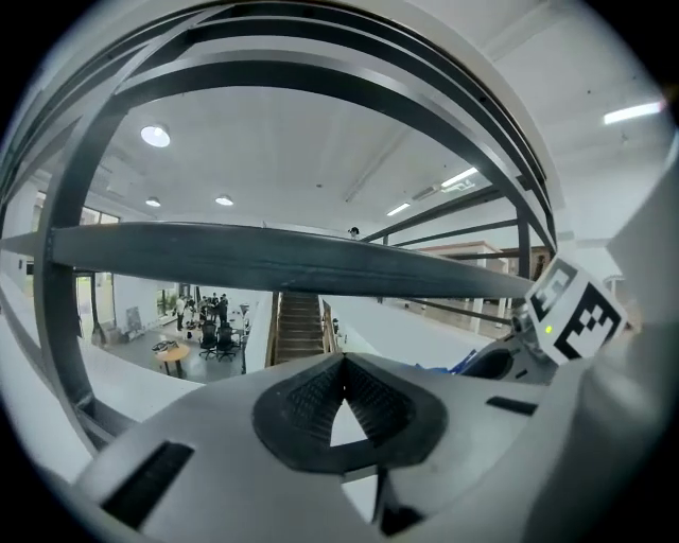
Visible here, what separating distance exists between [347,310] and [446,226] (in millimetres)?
4879

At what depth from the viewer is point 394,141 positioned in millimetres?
2946

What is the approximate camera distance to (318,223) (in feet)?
21.259

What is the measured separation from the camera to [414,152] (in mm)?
3213

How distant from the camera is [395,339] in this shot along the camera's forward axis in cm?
140.2

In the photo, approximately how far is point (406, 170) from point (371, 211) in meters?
2.959

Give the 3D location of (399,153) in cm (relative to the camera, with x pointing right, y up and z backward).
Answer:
(142.1, 305.0, -338.3)

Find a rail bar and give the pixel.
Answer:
[265,261]

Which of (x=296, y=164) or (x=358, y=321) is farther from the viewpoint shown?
(x=296, y=164)

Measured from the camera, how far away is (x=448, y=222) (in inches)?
194.70

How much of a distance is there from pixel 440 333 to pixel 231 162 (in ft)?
21.559

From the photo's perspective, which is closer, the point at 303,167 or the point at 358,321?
the point at 358,321

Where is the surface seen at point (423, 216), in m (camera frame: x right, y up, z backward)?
(0.711, 0.501, -1.289)

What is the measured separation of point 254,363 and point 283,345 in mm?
2014

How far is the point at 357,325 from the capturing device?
7.427 feet

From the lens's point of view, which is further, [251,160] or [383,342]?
[251,160]

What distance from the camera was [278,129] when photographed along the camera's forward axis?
297.2 cm

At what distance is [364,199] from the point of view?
6.251 m
